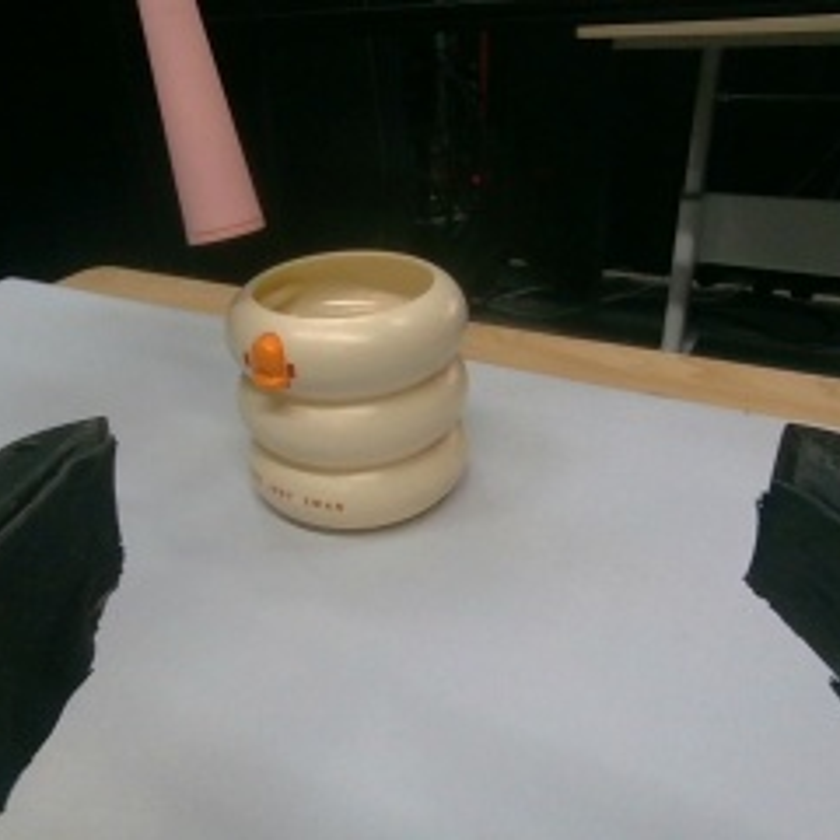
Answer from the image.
width of the cream holder at x=379, y=470?
Answer:
9 centimeters
What's the depth of the cream holder at x=379, y=470 in this frame?
Answer:
32 centimeters
